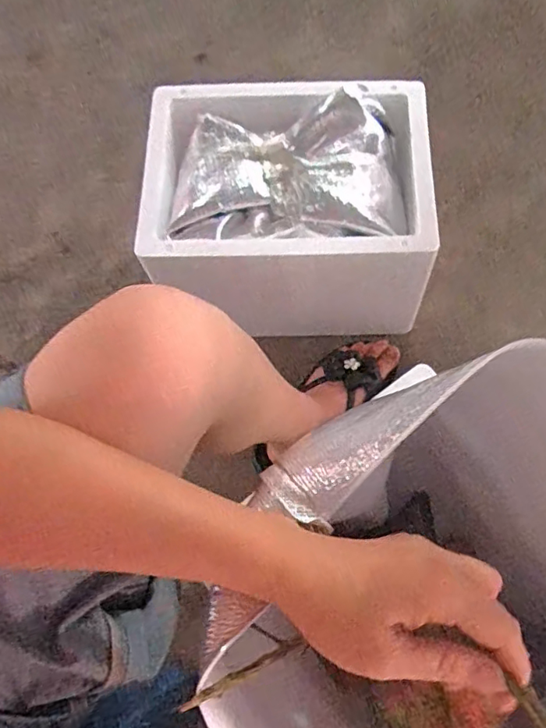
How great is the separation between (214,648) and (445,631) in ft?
0.393

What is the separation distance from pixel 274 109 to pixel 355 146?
14.3 cm

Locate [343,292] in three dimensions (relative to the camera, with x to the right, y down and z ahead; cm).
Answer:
(9.5, -9.2, 71.9)

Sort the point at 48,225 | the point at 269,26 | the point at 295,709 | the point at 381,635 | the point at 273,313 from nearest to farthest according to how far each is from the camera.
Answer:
the point at 381,635
the point at 295,709
the point at 273,313
the point at 48,225
the point at 269,26

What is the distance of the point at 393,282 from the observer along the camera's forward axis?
0.693 metres

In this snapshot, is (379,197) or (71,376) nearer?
(71,376)

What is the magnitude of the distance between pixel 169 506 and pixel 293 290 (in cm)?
47.1

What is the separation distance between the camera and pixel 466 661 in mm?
245

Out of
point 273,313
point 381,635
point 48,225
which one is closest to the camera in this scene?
point 381,635

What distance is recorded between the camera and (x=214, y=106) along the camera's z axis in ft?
2.490

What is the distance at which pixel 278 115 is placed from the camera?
0.771m

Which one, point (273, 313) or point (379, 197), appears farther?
point (273, 313)

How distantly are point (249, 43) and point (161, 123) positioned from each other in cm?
53.0

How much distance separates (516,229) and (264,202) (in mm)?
485

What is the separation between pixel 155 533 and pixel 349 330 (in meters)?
0.576

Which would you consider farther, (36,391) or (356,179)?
(356,179)

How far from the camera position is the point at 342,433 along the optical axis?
1.178 ft

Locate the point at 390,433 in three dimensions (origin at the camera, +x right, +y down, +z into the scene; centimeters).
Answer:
(7.1, 4.3, 32.0)

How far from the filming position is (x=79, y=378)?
1.146ft

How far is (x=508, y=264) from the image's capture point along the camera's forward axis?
0.924 metres

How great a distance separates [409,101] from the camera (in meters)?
0.717

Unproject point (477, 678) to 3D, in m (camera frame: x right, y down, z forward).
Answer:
(0.099, 0.153, 0.244)

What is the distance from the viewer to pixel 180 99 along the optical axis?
2.487 ft
